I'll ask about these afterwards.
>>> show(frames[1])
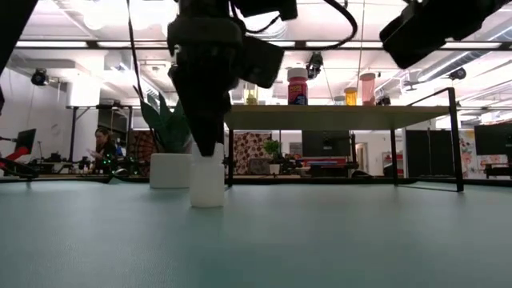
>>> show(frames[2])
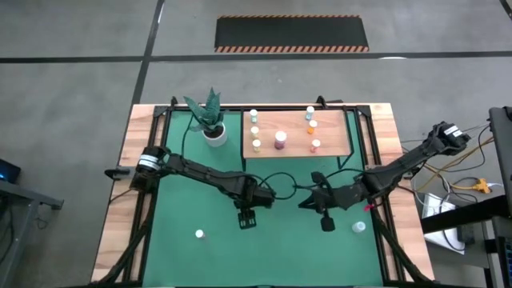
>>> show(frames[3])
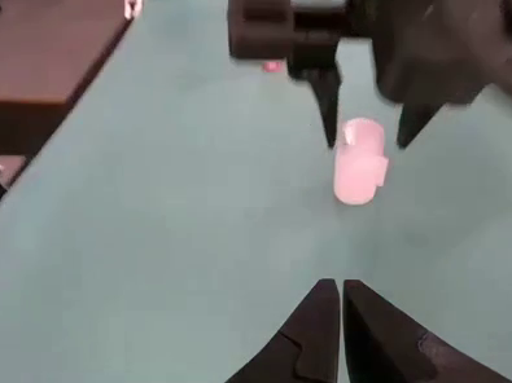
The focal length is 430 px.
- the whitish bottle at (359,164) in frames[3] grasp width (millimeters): 37
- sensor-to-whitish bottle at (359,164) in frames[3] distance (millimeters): 290
